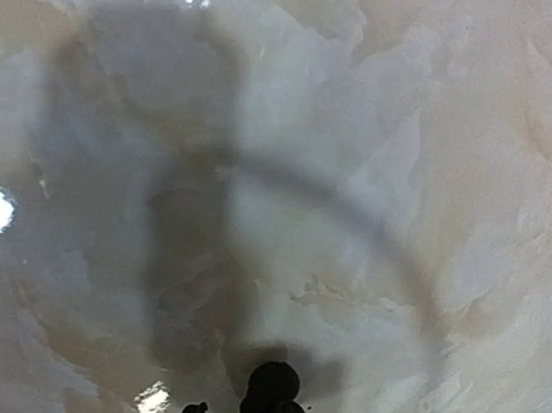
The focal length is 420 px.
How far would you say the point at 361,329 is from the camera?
0.108 metres

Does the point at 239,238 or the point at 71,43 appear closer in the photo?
the point at 71,43

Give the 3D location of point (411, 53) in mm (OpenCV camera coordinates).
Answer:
(30, -33, 85)

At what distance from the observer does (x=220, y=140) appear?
0.081 metres

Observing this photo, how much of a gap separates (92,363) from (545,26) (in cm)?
14.8

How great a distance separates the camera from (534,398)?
0.517 feet

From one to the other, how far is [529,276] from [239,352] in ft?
0.317

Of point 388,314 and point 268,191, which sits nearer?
point 268,191

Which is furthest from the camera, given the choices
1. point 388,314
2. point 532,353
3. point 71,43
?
point 532,353

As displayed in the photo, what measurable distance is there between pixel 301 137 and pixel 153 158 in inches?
1.18

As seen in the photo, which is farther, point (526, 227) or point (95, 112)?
point (526, 227)

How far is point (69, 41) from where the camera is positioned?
0.219ft

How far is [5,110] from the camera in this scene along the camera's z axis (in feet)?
0.222

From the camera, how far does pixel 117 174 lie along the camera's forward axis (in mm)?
78

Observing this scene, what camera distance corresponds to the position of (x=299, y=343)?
0.105 metres

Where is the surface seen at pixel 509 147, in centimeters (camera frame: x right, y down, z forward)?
(6.3, -1.6, 10.1)

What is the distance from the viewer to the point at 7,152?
2.78 inches

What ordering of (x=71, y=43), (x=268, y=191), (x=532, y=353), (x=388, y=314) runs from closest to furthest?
(x=71, y=43)
(x=268, y=191)
(x=388, y=314)
(x=532, y=353)

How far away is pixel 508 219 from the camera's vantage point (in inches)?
4.30

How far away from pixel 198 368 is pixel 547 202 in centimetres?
11.3

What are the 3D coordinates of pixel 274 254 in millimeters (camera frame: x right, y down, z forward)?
(0, 11, 93)

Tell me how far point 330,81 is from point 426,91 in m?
0.024
